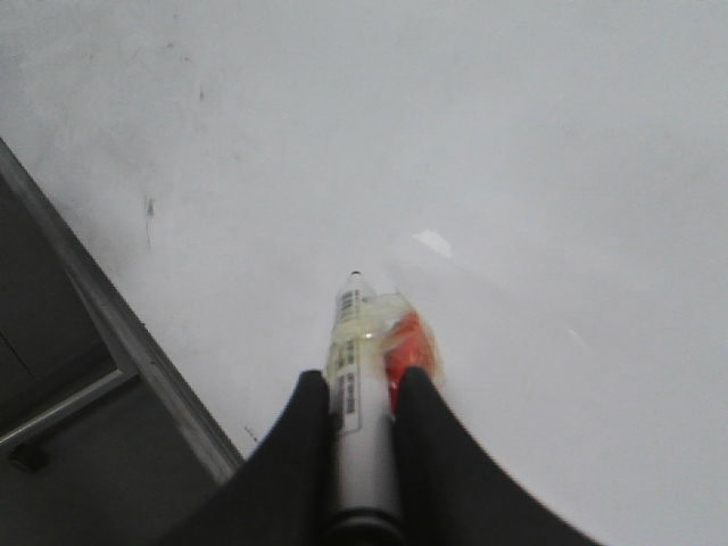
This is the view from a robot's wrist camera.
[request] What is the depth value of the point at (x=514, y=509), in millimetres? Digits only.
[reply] 67
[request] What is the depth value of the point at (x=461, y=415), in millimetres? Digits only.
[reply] 212
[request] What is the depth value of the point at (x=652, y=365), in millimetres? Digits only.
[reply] 178
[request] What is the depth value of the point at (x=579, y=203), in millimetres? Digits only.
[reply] 197
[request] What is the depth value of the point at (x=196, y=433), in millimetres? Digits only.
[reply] 283
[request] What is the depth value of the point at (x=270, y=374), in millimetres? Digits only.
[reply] 267
